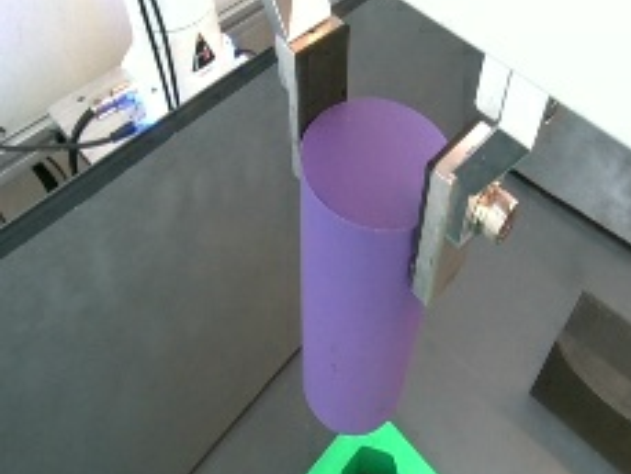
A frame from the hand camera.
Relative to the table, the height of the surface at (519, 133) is 348 mm.
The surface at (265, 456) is 0 mm above the table.
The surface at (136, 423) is 53 mm above the table.
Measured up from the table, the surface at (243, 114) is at 153 mm.
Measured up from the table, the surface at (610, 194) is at 34 mm.
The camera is 405 mm above the table.
